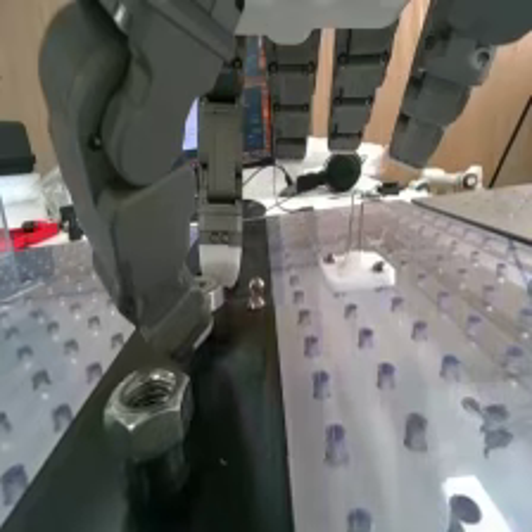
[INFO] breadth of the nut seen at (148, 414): 2.0 centimeters
